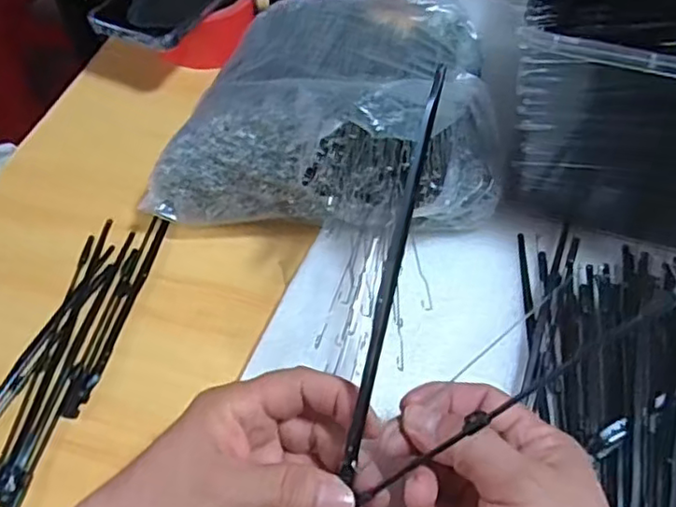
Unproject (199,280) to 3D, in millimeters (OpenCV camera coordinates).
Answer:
(-90, 18, 407)

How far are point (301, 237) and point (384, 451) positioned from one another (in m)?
0.187

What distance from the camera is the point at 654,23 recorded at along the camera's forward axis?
0.331 meters

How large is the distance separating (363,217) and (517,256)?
104 millimetres

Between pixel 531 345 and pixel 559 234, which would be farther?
pixel 559 234

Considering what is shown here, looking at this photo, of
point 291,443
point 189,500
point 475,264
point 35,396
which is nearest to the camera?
point 189,500

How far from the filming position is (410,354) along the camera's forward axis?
358 millimetres

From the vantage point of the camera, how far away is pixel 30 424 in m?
0.344

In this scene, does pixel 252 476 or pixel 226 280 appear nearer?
pixel 252 476

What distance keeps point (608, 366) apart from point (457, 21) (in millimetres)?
274

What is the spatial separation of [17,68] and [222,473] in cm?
130.9

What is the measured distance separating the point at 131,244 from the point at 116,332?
69 millimetres

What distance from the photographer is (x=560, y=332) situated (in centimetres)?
36.2

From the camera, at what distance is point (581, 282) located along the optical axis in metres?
0.382

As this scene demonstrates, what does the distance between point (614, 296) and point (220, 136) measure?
25.5 centimetres

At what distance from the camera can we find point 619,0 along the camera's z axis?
341mm

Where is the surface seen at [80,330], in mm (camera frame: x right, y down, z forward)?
(-157, 47, 381)

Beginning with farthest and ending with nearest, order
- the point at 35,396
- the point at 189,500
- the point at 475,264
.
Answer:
the point at 475,264 > the point at 35,396 > the point at 189,500

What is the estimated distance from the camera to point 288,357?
357 millimetres

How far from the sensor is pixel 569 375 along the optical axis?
34.4cm

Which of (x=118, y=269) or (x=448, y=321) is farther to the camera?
(x=118, y=269)

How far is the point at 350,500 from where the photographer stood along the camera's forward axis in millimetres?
259

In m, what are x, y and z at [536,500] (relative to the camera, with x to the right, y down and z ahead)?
(0.074, 0.092, 0.235)
